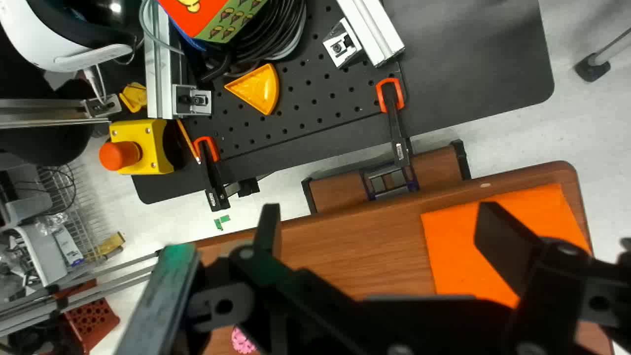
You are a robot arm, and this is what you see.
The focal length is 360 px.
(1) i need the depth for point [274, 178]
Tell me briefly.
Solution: It's roughly 1490mm from the lens.
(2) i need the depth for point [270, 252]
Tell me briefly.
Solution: It's roughly 123mm from the lens.
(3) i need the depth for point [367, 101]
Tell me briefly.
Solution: It's roughly 462mm from the lens.
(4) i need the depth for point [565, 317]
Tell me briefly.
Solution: It's roughly 81mm from the lens.
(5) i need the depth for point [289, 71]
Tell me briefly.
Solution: It's roughly 482mm from the lens.
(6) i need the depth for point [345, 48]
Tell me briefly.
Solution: It's roughly 441mm from the lens.
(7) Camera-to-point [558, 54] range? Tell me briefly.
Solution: About 1105mm from the camera.
